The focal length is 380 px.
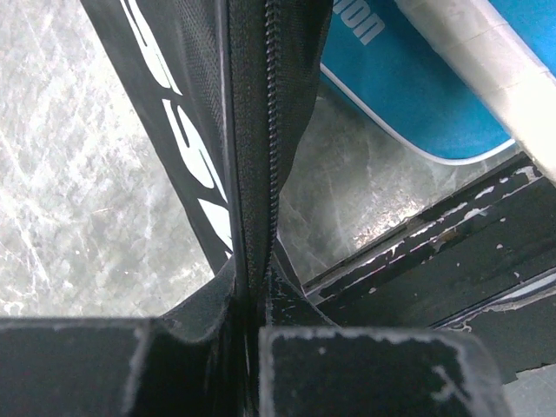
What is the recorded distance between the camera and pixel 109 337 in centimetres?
3.3

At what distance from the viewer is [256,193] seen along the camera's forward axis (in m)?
0.10

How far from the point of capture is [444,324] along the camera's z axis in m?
0.23

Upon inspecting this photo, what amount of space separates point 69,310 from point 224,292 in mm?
282

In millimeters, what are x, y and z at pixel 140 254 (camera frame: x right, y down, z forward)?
(-103, 35, 279)

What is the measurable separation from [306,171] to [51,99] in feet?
0.61

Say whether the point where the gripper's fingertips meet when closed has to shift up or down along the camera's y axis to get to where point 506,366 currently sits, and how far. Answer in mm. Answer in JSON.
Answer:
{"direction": "down", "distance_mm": 79}

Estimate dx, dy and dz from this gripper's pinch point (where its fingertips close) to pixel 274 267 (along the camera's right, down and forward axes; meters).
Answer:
(0.007, 0.000, -0.033)

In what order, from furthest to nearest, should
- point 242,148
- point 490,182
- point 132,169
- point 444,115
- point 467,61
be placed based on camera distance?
1. point 132,169
2. point 490,182
3. point 444,115
4. point 467,61
5. point 242,148

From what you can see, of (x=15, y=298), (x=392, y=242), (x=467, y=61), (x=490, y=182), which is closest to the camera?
(x=467, y=61)

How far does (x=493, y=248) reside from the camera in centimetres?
21.7

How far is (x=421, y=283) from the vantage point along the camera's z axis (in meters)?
0.23

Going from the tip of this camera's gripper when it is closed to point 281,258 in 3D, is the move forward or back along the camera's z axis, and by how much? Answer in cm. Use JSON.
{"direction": "forward", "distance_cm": 10.2}

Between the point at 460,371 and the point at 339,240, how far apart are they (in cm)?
20.8

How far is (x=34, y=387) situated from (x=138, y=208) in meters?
0.25

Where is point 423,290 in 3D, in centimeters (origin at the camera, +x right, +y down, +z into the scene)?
(9.1, 5.1, 23.4)

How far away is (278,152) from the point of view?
99 millimetres

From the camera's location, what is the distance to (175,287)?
280 millimetres

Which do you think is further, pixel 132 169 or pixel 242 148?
pixel 132 169

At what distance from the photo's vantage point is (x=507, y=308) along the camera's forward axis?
0.22m

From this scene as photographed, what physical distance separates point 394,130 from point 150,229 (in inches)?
7.06

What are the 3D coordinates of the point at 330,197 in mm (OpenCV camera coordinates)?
(32, -7, 232)

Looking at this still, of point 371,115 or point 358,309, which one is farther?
point 358,309

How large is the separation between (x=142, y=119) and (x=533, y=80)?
216 mm

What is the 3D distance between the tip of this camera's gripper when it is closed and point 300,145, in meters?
0.10

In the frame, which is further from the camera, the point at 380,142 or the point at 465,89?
the point at 380,142

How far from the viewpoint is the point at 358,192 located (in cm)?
22.7
